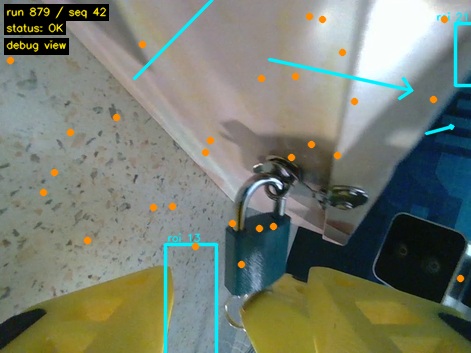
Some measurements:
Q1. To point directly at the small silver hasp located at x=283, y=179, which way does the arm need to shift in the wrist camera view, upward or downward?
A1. up

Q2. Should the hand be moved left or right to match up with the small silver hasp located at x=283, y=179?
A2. right

